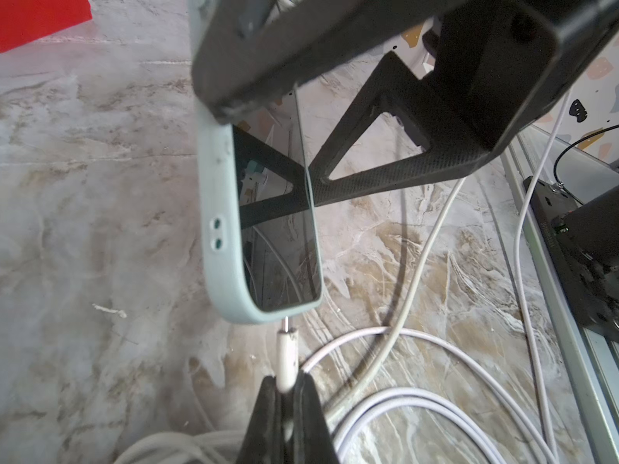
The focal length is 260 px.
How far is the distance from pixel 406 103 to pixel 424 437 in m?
0.17

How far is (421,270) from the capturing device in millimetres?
209

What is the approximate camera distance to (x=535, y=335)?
226 mm

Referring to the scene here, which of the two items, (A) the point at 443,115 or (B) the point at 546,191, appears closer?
(A) the point at 443,115

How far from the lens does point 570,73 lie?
82 mm

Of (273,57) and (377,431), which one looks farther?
(377,431)

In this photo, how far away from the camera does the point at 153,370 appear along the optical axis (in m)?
0.11

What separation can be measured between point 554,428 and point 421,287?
0.375 feet

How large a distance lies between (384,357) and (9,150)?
0.837ft

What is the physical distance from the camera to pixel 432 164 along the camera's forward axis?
118 millimetres

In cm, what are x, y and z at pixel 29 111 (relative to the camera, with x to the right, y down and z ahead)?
(-18.9, -7.6, 16.2)

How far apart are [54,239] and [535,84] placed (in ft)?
0.68

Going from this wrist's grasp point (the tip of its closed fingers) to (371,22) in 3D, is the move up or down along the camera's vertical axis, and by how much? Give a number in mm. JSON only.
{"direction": "up", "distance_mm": 88}

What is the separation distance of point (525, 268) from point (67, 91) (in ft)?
1.39

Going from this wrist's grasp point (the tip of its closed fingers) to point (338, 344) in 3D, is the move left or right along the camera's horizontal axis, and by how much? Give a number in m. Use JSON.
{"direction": "right", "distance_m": 0.025}

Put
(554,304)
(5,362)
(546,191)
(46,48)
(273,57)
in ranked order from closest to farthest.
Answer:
1. (273,57)
2. (5,362)
3. (46,48)
4. (554,304)
5. (546,191)

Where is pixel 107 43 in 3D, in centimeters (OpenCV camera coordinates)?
(-18.7, -16.2, 23.0)

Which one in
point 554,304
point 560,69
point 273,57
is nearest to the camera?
point 273,57

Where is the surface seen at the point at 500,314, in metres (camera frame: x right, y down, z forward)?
(0.155, 0.064, 0.224)

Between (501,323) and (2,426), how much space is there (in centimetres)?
30.1

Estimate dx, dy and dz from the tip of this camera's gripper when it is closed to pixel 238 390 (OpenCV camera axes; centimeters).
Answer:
(-2.8, 2.0, 3.1)

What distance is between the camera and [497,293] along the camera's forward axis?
0.24 m

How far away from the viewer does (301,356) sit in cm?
14.4

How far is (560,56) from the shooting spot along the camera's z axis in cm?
7.0

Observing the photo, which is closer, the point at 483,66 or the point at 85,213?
the point at 483,66

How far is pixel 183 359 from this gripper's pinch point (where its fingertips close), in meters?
0.06

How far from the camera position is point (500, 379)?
0.615 feet
